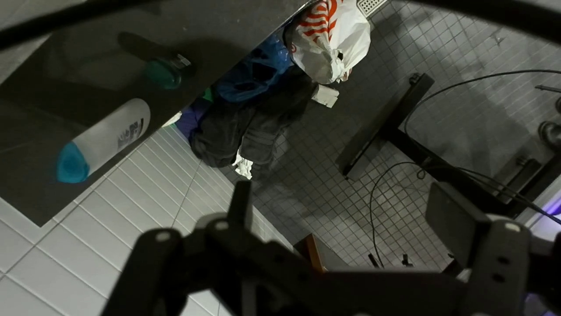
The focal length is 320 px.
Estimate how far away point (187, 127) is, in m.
1.550
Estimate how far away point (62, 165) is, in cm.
35.8
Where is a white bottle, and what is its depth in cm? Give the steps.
Pixel: (96, 145)
Endpoints: (90, 127), (113, 156)
Size in the image = √((113 − 90)² + (156 − 127)²) = 37 px
True size ≈ 4.5 cm
Depth = focal length × true size / size in the image = 320 × 4.5 / 37 = 38.9 cm
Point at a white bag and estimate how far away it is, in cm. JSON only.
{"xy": [328, 37], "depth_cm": 121.9}
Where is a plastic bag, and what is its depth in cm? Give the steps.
Pixel: (254, 75)
Endpoints: (225, 99), (286, 48)
Size in the image = √((286 − 225)² + (99 − 48)²) = 80 px
True size ≈ 34.0 cm
Depth = focal length × true size / size in the image = 320 × 34.0 / 80 = 136.0 cm
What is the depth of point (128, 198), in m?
0.906
